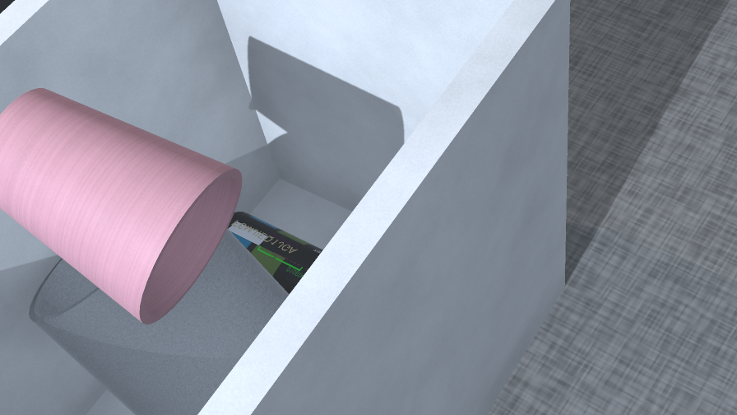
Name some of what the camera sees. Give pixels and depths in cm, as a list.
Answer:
- cup [113, 199]: 35.4 cm

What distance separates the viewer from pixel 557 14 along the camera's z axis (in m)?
0.383

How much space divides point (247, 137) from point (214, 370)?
185 mm

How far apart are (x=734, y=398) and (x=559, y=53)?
214 mm

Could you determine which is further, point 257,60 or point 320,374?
point 257,60

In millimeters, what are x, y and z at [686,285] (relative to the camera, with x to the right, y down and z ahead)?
(170, 42, 546)

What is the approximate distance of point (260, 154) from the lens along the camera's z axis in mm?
598

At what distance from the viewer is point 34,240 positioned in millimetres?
465

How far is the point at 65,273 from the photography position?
47.6cm

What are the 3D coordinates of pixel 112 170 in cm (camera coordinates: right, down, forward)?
(-9.0, -1.3, 35.8)

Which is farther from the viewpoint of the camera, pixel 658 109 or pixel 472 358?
pixel 658 109

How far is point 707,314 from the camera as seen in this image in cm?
53.4

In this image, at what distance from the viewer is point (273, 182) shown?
622mm

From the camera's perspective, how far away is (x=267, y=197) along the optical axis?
61.9cm

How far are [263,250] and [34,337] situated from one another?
0.120m

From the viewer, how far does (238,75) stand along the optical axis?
550 mm

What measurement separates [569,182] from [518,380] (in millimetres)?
131

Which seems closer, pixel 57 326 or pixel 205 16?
pixel 57 326
